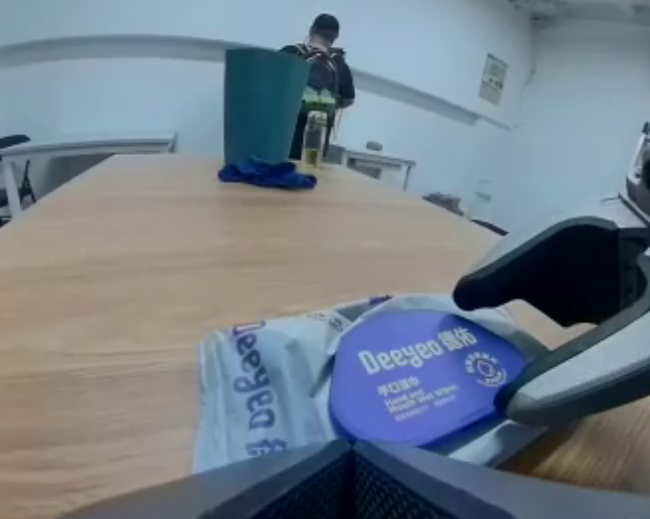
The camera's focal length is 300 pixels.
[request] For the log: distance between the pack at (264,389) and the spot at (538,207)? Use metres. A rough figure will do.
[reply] 4.26 meters
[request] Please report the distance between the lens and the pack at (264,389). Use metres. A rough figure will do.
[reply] 0.12 meters
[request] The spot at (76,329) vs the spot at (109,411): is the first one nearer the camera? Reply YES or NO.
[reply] NO
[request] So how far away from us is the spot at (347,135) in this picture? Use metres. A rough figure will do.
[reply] 2.90 meters
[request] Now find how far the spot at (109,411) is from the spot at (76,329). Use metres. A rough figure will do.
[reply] 0.08 meters
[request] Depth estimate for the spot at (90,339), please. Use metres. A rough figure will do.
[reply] 0.15 meters
